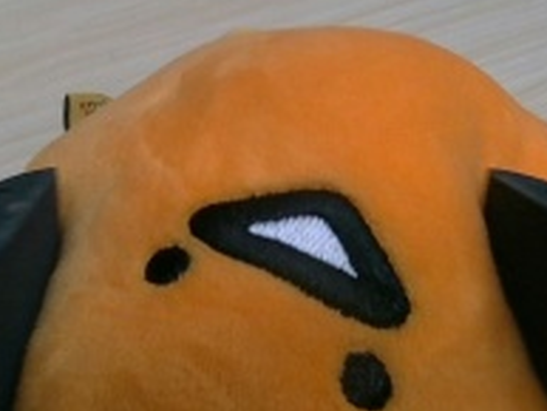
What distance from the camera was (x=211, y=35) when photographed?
28.9 cm

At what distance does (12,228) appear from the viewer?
2.89 inches

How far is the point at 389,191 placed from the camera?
90 mm

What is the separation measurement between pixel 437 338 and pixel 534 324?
0.014m

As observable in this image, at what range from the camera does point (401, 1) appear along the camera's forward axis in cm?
32.8

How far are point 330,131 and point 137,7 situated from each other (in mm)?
238

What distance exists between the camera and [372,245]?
0.086 metres

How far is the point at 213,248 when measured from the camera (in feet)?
0.275

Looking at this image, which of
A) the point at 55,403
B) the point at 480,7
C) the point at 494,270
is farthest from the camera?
the point at 480,7

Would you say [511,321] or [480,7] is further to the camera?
[480,7]

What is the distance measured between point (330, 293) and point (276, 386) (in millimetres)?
14

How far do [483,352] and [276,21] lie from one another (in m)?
0.246

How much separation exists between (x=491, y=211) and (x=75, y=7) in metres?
0.257

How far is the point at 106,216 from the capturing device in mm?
87

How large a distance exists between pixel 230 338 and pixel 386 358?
0.065 feet

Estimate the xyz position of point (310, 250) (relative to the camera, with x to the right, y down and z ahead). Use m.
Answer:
(0.005, 0.006, 0.084)

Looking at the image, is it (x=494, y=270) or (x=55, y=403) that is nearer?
(x=55, y=403)

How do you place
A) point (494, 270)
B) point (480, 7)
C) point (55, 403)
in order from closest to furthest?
1. point (55, 403)
2. point (494, 270)
3. point (480, 7)

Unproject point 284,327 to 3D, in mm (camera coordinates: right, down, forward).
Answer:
(1, 15, 79)

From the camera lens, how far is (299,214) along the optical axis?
0.086 m

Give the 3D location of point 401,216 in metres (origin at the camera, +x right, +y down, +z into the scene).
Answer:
(0.018, 0.001, 0.089)

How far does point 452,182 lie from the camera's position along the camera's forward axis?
9.6cm
